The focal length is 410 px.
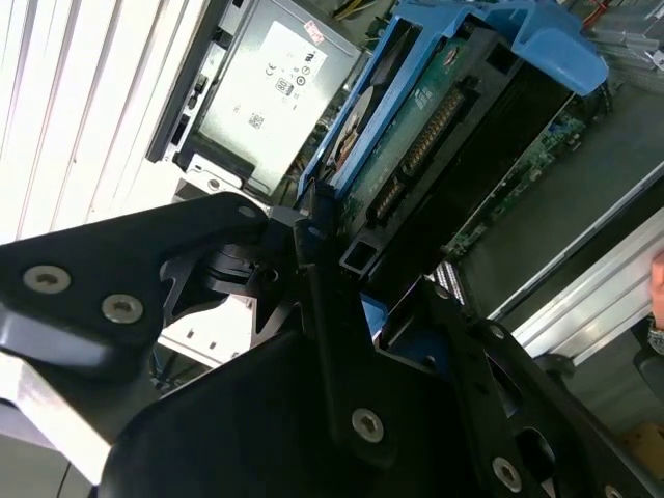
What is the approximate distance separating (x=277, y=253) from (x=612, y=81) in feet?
1.486

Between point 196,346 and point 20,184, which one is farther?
point 196,346

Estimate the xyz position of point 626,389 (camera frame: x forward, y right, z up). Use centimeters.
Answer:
(194.2, 141.4, -68.8)

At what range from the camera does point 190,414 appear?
6.1cm

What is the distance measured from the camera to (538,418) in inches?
3.85

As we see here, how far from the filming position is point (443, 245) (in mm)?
126

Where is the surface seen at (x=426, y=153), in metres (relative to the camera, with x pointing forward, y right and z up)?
(0.114, 0.027, 0.026)

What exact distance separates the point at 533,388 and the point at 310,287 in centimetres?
6.3

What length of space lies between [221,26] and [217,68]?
28mm

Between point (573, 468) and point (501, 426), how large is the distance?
0.84 inches

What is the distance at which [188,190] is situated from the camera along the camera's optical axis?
1.638ft

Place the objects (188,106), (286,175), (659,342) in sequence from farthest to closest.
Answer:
(659,342) → (286,175) → (188,106)

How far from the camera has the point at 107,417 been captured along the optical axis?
63mm

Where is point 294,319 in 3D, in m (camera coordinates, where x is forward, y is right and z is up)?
(0.095, -0.008, -0.017)

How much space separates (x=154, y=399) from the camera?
6.8 centimetres

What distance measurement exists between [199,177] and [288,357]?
11.03 inches

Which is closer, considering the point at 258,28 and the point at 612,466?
the point at 612,466

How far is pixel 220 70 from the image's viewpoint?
296 millimetres

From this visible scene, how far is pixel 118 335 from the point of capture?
66 mm

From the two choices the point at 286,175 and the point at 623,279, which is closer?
the point at 286,175

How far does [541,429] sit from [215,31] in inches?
11.47

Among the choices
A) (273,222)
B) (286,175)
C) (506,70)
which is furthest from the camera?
(286,175)

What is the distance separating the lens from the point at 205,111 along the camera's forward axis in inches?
12.39
